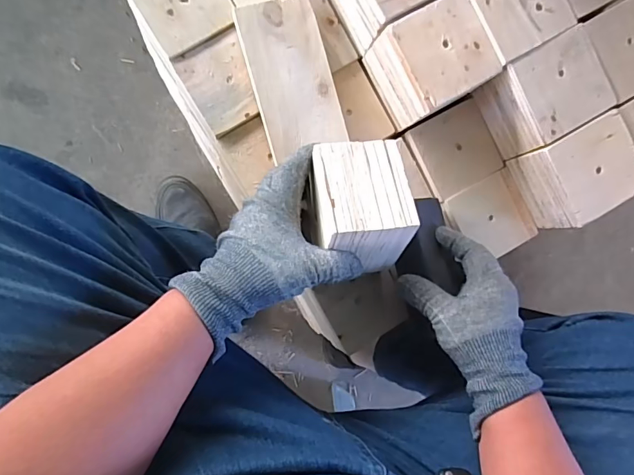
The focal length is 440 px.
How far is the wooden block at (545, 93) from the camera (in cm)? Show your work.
Edge pixels: (489, 129), (602, 63)
Real span: about 14.2 cm
Span in the image = sqrt((602 - 489)^2 + (129 - 63)^2) = 131 px
Depth = focal length * real span / span in the image = 440 * 14.2 / 131 = 47.7 cm
